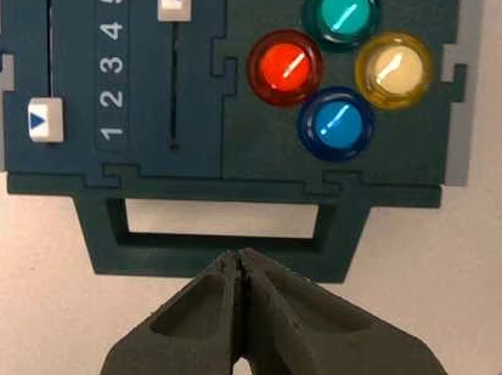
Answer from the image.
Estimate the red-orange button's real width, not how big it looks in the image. Best guess: 33 millimeters.
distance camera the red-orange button It's roughly 225 millimeters from the lens.
